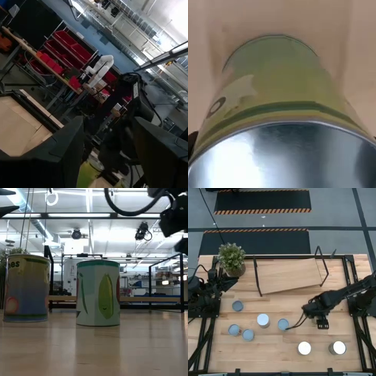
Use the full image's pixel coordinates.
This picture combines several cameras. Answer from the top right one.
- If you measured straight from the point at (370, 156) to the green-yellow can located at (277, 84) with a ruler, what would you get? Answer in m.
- Approx. 0.035 m.
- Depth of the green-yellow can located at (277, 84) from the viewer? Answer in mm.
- Approx. 78 mm.
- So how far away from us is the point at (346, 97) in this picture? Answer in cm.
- Approx. 18.9 cm.
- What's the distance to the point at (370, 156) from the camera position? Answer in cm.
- Approx. 7.6 cm.
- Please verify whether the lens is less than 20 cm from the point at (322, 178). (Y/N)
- Y.
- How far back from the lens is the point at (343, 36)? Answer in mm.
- Approx. 172 mm.
